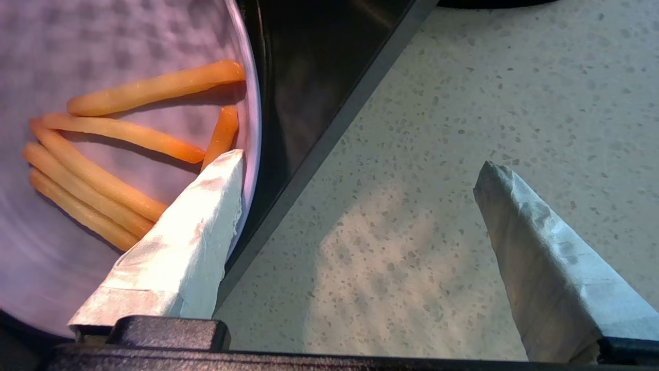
Q1. The spot at pixel (433, 311) is it farther from camera than the spot at pixel (249, 237)?
A1. yes

Q2. The spot at pixel (212, 46) is it farther from camera than the spot at pixel (467, 158)?
A2. no

Q3. Tell me the distance from the viewpoint to the spot at pixel (33, 293). No need to be exact.
A3. 16 cm

Q4. How far away from the viewer does the spot at pixel (592, 46) sit? No need to be exact.
A4. 16 cm

Q5. the depth at the spot at pixel (32, 46)? No need to be exact.
A5. 16 cm

Q6. Please estimate how far the spot at pixel (249, 237) lies from the spot at pixel (212, 46). No need to be exact.
A6. 9 cm

